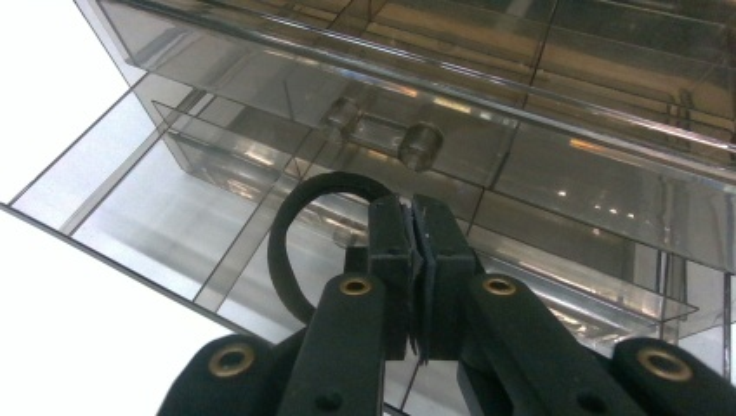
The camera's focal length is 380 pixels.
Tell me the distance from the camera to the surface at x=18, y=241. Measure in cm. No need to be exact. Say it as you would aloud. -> nineteen centimetres
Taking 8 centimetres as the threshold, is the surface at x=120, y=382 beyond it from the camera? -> yes
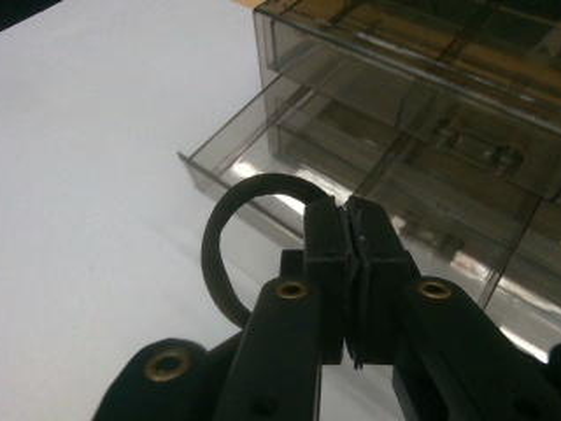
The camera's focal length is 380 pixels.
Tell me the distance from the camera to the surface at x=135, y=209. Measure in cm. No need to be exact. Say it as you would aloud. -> twenty-five centimetres
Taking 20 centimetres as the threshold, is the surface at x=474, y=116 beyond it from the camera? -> no
